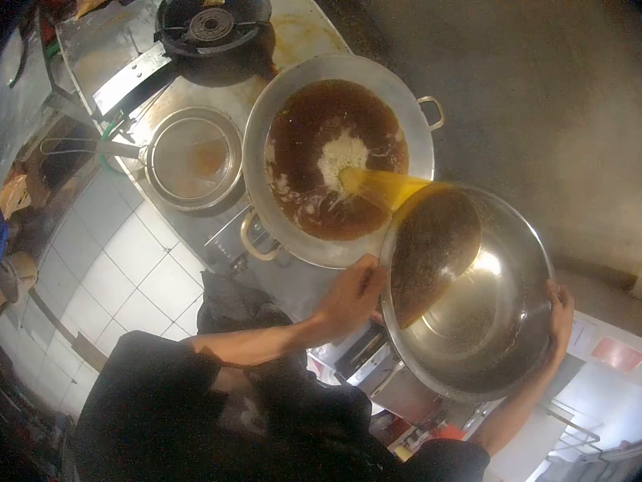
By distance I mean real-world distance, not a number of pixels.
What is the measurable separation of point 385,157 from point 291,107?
10.51 inches

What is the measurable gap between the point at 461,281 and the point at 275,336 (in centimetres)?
38.7

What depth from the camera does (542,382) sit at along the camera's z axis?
0.23 metres

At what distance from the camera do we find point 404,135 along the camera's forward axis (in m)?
0.58

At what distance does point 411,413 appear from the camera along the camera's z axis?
5.073 ft

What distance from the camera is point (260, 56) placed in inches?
21.59

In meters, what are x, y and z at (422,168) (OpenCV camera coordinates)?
(0.273, -0.195, 0.605)

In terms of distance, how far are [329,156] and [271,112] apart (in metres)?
0.16

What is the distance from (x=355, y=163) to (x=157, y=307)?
1.27 m

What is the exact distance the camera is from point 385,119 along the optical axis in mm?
552

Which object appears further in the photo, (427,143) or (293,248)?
(427,143)

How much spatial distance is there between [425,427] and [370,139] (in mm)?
2199

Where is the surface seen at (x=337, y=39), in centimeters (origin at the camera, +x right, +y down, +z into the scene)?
(4.5, -66.1, 61.4)

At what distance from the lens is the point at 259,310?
1.707 ft

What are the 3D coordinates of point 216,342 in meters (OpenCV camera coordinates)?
(-0.133, 0.128, 0.274)

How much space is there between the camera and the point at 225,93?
56.5cm

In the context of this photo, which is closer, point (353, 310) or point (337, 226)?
point (353, 310)

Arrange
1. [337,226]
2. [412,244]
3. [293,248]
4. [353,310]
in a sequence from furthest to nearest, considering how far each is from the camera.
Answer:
1. [337,226]
2. [293,248]
3. [412,244]
4. [353,310]

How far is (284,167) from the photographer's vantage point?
0.48m

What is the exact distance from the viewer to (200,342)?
10.68 inches

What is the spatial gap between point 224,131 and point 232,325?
464 millimetres

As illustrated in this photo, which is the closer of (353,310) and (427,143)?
(353,310)

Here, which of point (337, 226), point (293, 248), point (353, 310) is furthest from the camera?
point (337, 226)
